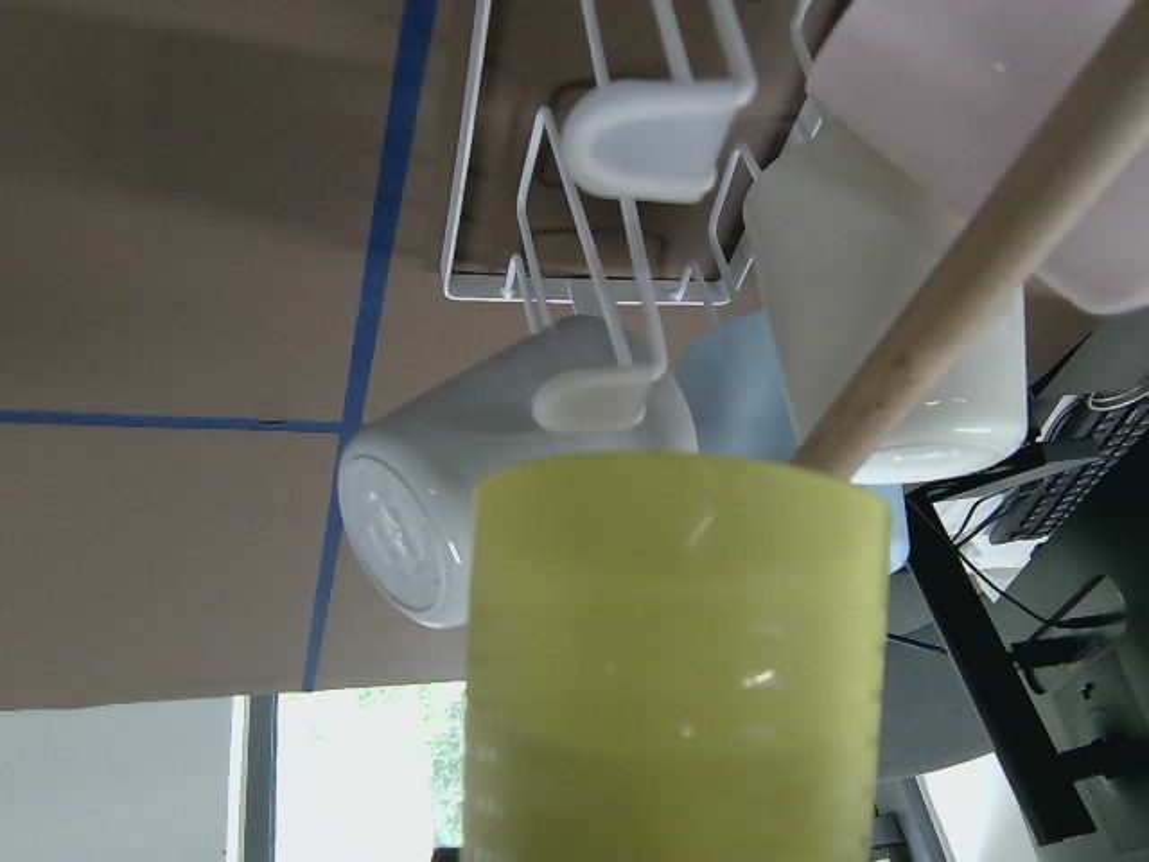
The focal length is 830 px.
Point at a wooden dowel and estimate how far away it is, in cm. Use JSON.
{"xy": [1090, 135], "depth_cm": 11.6}
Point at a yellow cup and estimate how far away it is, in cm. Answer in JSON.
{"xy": [679, 609], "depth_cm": 10.0}
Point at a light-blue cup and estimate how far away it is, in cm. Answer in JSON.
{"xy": [731, 381], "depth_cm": 27.0}
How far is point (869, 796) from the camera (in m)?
0.113
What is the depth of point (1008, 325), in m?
0.203
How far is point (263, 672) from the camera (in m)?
0.677
